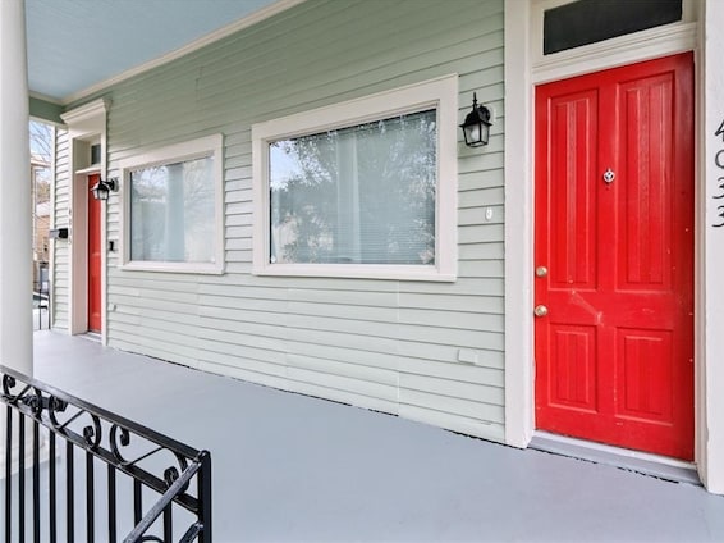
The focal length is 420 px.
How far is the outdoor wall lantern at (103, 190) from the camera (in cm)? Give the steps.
Opposite edges: (91, 189), (117, 189)
Actual size ≈ 29.7 cm
Size in the image = 117 - 91 = 26 px
Distance = focal length * actual size / size in the image = 420 * 29.7 / 26 = 479.8 cm
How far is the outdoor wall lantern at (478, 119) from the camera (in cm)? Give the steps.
Opposite edges: (476, 92), (465, 145)
Actual size ≈ 31.1 cm
Size in the image = sqrt((476 - 465)^2 + (145 - 92)^2) = 54 px
Distance = focal length * actual size / size in the image = 420 * 31.1 / 54 = 241.9 cm
